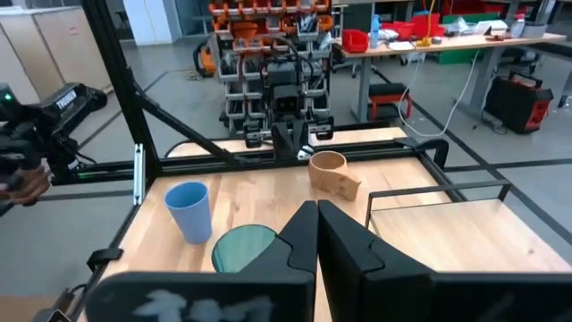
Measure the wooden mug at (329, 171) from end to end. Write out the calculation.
Real span ≈ 12.8 cm
Edge pixels: (308, 163), (360, 183)
Span in the image = √((360 - 308)² + (183 - 163)²) = 56 px
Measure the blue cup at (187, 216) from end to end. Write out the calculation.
Real span ≈ 12.1 cm
Edge pixels: (184, 183), (191, 243)
Span in the image = √((191 - 184)² + (243 - 183)²) = 60 px
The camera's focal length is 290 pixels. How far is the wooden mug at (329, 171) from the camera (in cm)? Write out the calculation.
Distance from the camera = focal length × real span / span in the image = 290 × 12.8 / 56 = 66.3 cm
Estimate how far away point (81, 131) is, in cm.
324.3
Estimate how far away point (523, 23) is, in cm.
228.4
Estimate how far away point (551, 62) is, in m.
3.355
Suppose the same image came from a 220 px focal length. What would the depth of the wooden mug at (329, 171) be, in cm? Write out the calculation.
Distance from the camera = focal length × real span / span in the image = 220 × 12.8 / 56 = 50.3 cm
